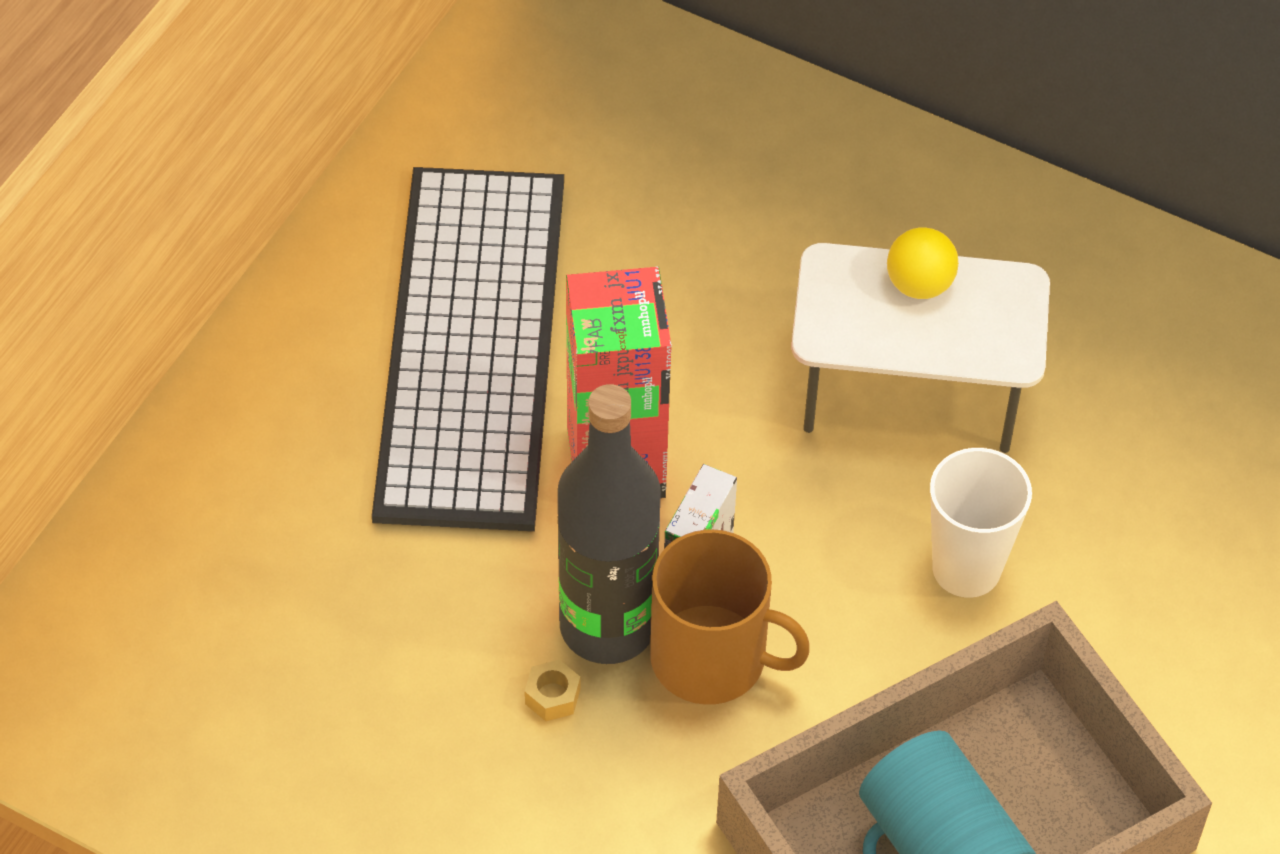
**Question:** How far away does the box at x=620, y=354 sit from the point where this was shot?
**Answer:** 2.41 metres

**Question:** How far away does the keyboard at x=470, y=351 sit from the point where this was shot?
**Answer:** 2.64 metres

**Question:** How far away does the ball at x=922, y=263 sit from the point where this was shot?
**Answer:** 2.52 metres

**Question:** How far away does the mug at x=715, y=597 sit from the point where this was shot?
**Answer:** 2.51 metres

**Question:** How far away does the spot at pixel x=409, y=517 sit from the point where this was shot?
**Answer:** 2.55 metres

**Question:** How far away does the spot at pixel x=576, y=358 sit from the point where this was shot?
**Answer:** 2.41 metres

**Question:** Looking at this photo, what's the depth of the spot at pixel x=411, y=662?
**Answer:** 2.49 metres

